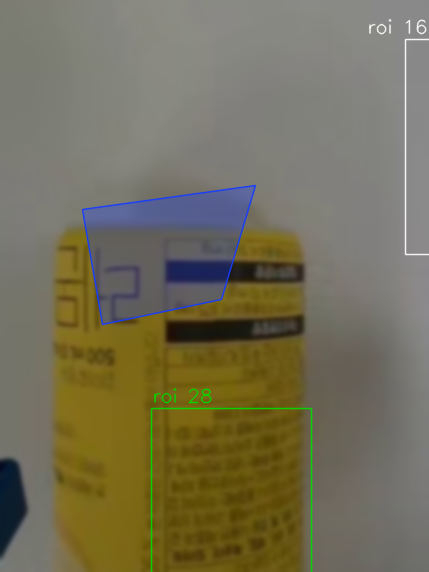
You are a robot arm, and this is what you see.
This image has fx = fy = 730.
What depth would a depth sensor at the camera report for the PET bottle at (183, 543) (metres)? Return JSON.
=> {"estimate_m": 0.17}
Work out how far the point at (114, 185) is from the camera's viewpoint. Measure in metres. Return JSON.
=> {"estimate_m": 0.23}
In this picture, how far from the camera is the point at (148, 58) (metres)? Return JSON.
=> {"estimate_m": 0.23}
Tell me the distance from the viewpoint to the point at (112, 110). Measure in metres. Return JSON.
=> {"estimate_m": 0.23}
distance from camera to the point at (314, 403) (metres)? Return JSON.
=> {"estimate_m": 0.22}
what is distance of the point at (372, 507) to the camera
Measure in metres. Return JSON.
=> {"estimate_m": 0.22}
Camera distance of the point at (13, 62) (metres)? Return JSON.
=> {"estimate_m": 0.23}
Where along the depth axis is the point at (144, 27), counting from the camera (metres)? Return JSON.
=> {"estimate_m": 0.23}
